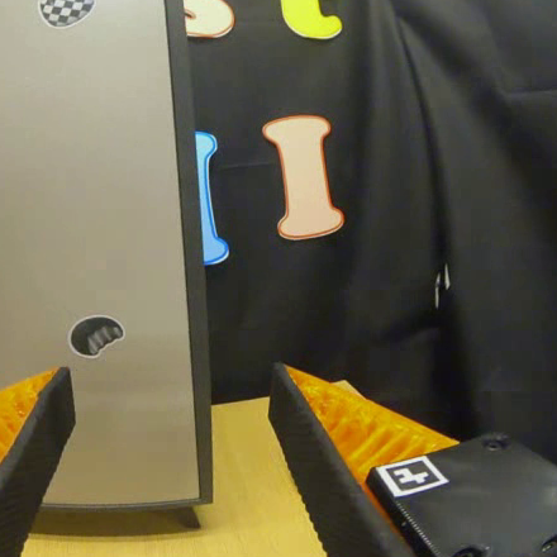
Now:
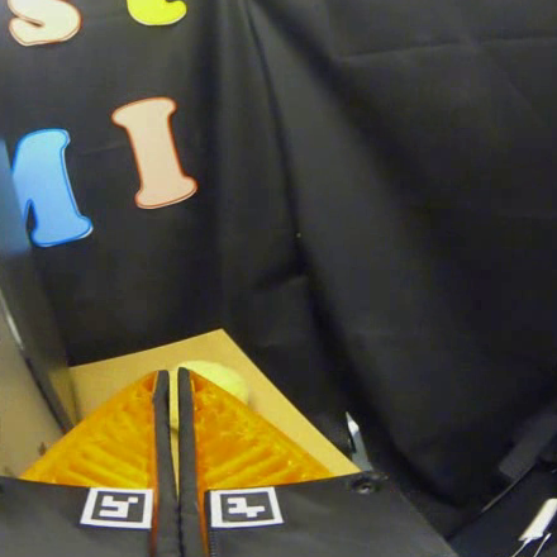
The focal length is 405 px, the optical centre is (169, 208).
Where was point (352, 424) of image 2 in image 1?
hidden
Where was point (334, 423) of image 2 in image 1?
hidden
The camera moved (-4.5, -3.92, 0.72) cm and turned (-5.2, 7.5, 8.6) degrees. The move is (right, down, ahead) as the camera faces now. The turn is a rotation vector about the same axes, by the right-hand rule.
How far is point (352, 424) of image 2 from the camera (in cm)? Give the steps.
Match in image 1: hidden, so can't triangulate
Depth ≈ 98.5 cm
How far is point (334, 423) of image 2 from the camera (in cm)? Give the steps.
Match in image 1: hidden, so can't triangulate
Depth ≈ 105.1 cm
